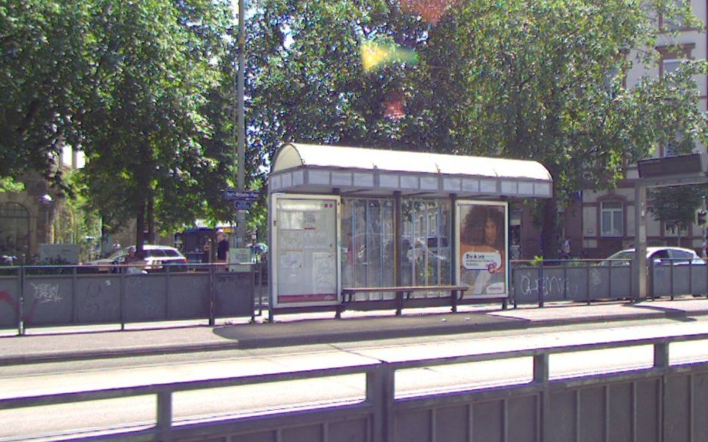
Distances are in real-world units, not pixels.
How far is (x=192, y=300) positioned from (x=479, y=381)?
5633mm

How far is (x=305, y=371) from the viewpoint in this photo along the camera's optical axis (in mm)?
9028

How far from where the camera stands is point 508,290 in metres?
15.6

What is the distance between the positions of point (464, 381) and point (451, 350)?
7.37 feet

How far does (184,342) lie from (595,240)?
36011 millimetres

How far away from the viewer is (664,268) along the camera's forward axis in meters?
18.1

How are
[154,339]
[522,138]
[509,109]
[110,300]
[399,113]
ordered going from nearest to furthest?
[154,339]
[110,300]
[399,113]
[509,109]
[522,138]

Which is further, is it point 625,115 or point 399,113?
point 625,115

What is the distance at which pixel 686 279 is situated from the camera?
1856 cm

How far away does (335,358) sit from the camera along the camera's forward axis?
32.4 feet

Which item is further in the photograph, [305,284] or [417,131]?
[417,131]

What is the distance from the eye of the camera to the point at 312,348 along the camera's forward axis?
35.3ft

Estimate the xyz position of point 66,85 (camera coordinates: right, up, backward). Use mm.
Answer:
(-7819, 3550, -20567)

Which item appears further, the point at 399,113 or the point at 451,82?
the point at 451,82

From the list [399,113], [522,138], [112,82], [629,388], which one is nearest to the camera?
[629,388]

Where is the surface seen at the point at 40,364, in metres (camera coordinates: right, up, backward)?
(-3.84, -1.69, -9.19)

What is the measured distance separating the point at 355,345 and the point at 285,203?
301 centimetres

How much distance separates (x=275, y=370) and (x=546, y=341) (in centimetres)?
453

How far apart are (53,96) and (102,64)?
3.14 metres

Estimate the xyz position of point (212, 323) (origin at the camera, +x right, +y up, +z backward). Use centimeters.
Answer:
(-239, -168, -1274)

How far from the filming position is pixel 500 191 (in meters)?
13.7

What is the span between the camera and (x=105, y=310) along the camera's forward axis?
1143 centimetres

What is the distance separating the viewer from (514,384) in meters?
8.12
